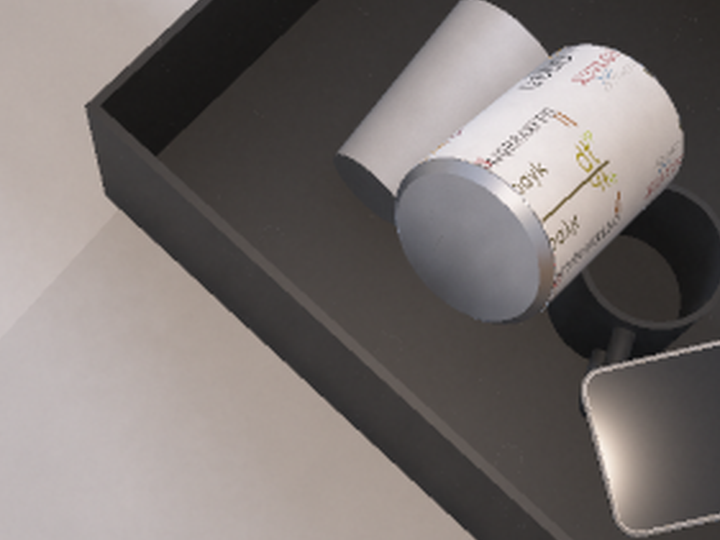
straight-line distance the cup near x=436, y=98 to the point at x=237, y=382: 16 cm
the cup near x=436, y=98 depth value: 75 cm
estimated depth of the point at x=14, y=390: 76 cm
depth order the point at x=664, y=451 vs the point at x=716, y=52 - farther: The point at x=716, y=52
